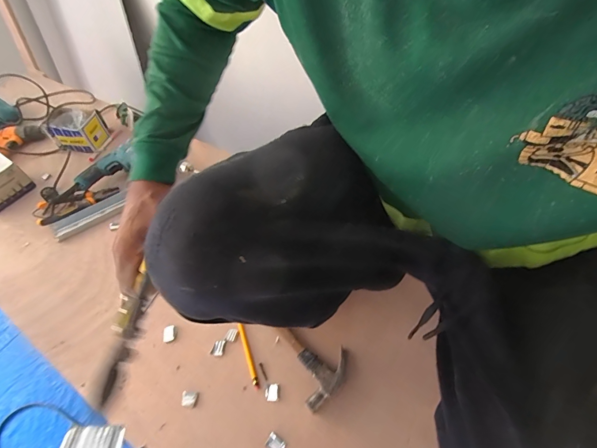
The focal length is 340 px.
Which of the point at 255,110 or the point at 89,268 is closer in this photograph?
the point at 255,110

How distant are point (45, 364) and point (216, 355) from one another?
1118mm

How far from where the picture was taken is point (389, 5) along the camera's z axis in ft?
0.669

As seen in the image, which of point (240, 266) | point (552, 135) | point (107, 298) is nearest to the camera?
point (552, 135)

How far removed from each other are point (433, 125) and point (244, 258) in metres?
0.166

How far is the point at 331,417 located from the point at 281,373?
0.334 ft

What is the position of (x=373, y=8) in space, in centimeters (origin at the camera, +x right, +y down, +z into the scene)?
(4.5, -13.2, 21.0)

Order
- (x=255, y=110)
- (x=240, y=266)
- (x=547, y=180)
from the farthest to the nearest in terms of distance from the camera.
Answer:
(x=255, y=110) → (x=240, y=266) → (x=547, y=180)

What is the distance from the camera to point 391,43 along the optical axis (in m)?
0.215

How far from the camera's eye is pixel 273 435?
0.517 m

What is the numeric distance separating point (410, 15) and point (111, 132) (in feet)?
3.463

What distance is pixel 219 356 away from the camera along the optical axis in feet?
1.950

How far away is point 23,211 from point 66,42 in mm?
1360

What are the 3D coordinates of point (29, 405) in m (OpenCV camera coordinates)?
(-0.971, 0.653, 1.197)

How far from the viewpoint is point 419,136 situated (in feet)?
0.840

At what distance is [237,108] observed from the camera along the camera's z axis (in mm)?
501

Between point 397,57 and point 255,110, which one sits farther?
point 255,110

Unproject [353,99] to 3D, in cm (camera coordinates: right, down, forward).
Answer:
(4.5, -10.4, 28.7)

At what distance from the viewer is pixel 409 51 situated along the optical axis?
8.25 inches

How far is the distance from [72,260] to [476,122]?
2.683ft

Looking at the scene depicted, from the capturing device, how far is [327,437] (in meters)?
0.511

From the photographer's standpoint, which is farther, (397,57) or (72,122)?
(72,122)

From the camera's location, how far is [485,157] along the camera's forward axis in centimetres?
21.2
